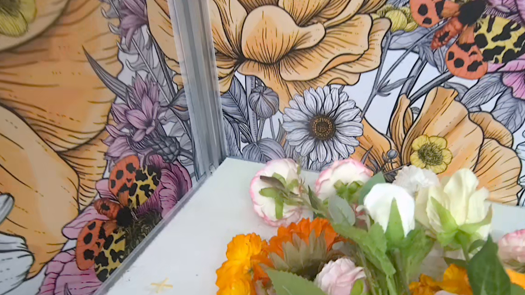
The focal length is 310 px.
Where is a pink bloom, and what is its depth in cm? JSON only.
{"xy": [337, 276], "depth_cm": 26.0}
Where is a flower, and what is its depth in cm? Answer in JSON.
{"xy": [322, 116], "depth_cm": 48.1}
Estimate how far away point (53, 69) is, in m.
0.281
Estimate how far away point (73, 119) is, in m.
0.308
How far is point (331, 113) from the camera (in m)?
0.475
